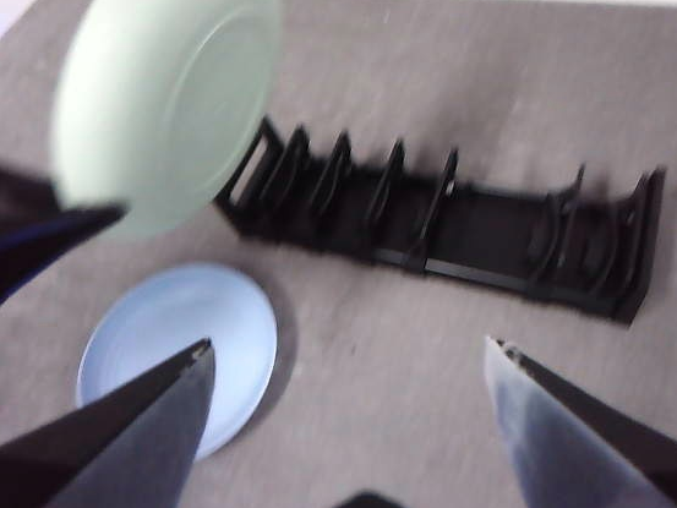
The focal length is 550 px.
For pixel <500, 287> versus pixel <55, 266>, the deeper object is pixel <55, 266>.
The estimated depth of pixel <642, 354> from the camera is 458 millimeters.
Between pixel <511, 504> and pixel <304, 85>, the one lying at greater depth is pixel <304, 85>.
